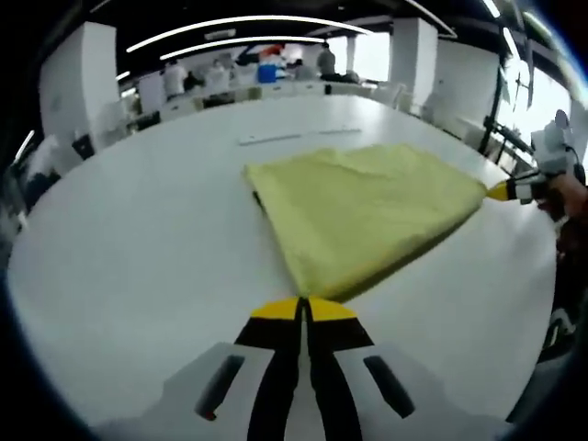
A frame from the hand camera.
1. how far is pixel 197,288 from pixel 260,197 in real life
No need to be exact.
Approx. 0.12 m.
2. Along the viewing direction, how far away is pixel 197,288? No need to be exact.
Approx. 0.14 m.
3. Find the distance between pixel 382,272 and the camera. No need to be exact.
Approx. 0.15 m.
4. which one closer to camera, pixel 292,227 or pixel 342,278?
Pixel 342,278.
5. what is distance of pixel 370,342 to the camera
No need to be exact.
Approx. 0.07 m.
